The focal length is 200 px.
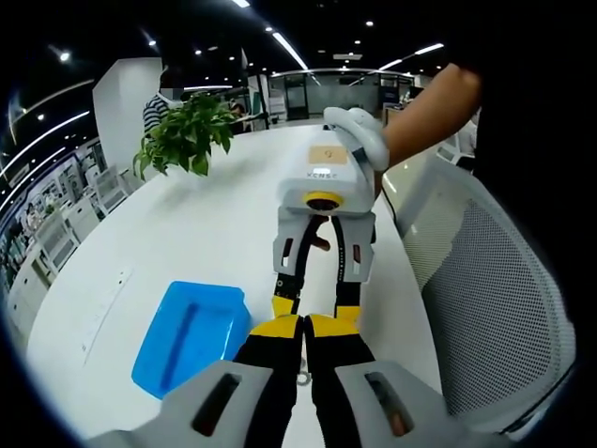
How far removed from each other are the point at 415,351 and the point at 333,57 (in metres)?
6.266

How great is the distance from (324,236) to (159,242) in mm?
408

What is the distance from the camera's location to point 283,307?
6.79 inches

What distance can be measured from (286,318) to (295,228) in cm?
9.3

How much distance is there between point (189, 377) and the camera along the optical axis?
16.6 cm

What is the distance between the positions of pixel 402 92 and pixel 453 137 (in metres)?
4.524

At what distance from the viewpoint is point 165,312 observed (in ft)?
0.686

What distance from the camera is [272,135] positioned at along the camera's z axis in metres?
1.369

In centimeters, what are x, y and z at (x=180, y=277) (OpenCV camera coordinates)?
(-22.3, 10.0, 31.7)

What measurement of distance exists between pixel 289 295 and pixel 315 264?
150mm

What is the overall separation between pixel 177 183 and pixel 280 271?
2.700ft

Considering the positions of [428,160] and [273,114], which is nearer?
[428,160]

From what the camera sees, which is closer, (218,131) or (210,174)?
(218,131)

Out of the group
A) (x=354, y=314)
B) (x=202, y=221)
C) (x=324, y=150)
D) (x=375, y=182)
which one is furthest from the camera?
(x=202, y=221)

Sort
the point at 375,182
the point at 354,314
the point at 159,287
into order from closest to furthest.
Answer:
the point at 354,314 < the point at 375,182 < the point at 159,287

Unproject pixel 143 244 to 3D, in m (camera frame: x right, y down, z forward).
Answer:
(-0.424, 0.055, 0.417)

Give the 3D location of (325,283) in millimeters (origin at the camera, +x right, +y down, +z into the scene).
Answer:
(40, 89, 286)

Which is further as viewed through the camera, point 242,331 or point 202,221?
point 202,221

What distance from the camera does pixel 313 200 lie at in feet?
0.430

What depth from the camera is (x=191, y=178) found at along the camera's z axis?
2.100 ft

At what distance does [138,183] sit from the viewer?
2.049 meters

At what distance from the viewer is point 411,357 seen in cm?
16.8

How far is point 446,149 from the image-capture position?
62.66 inches
